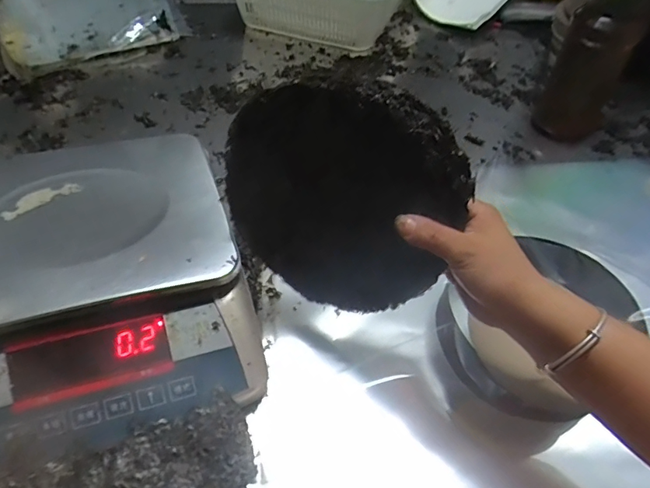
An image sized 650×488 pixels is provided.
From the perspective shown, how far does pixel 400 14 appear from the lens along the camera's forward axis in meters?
0.979

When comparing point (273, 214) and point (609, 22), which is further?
point (609, 22)

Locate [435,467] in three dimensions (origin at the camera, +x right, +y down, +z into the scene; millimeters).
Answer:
(120, 242, 494)

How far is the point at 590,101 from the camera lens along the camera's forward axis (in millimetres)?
704

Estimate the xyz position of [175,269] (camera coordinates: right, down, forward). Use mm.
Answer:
(-146, 25, 447)

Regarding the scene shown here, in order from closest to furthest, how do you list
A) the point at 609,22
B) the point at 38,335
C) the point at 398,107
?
the point at 398,107 < the point at 38,335 < the point at 609,22

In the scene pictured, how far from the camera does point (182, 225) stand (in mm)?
469

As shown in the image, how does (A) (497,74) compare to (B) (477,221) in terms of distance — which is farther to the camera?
(A) (497,74)

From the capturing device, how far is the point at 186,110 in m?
0.753

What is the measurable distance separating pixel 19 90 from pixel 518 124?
845 millimetres

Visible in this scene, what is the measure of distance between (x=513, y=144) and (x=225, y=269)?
51.7 cm

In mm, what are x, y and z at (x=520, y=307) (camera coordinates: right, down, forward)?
(140, 45, 328)

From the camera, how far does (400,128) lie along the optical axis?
318mm

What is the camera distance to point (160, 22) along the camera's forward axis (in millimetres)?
879

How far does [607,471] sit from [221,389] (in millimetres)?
373

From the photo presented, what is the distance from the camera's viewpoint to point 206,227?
1.528ft

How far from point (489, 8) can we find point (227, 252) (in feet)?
2.636

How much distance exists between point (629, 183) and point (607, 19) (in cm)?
23.0

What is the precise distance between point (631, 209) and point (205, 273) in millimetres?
567

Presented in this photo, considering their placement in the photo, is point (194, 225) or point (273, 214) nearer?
point (273, 214)

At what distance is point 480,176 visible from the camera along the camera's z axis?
665mm

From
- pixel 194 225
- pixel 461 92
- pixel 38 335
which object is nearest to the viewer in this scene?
pixel 38 335

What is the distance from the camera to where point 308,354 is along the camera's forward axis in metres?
0.546
